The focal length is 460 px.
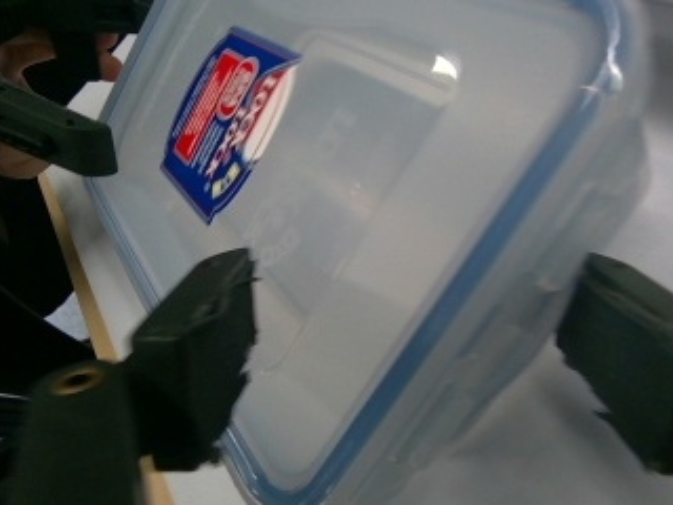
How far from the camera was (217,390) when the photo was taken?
0.249 ft

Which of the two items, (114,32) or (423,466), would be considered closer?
(423,466)

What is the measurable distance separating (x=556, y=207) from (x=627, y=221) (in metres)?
0.077

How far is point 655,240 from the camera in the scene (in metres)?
0.131

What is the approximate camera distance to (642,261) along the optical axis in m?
0.131

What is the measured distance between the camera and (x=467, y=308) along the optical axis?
3.31 inches

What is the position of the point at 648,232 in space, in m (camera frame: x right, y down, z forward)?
(0.095, -0.006, 0.133)

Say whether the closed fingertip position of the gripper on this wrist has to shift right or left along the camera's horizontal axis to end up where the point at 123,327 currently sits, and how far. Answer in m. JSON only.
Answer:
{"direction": "left", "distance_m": 0.134}

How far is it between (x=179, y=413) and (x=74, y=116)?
13.7 cm

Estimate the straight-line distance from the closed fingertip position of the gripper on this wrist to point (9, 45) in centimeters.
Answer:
22.8

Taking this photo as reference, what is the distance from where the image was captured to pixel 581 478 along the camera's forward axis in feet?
0.396

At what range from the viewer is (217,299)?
7.7 cm

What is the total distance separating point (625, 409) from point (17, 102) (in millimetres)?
195

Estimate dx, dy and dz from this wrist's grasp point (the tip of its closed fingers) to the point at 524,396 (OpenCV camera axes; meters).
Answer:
(0.041, 0.038, 0.025)

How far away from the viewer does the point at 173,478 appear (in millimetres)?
202

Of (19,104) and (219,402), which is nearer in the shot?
(219,402)

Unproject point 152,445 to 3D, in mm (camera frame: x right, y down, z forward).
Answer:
(-27, 29, 70)

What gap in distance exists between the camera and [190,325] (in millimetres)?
69

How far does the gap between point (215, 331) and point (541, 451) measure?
0.106 metres

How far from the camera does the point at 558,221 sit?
0.264 ft

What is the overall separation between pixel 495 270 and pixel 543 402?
7.3 centimetres

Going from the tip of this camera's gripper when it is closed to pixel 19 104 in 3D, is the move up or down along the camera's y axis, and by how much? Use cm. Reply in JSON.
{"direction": "up", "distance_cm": 5.7}

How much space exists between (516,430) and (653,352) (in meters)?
0.079

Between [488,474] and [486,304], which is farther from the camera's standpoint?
[488,474]

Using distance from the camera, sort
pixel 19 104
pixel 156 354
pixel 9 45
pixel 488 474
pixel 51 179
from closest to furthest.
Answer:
pixel 156 354 < pixel 488 474 < pixel 19 104 < pixel 9 45 < pixel 51 179

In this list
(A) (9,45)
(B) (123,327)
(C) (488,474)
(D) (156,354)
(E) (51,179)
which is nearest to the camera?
(D) (156,354)

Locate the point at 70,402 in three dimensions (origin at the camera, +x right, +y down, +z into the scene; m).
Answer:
(-0.034, 0.019, 0.061)
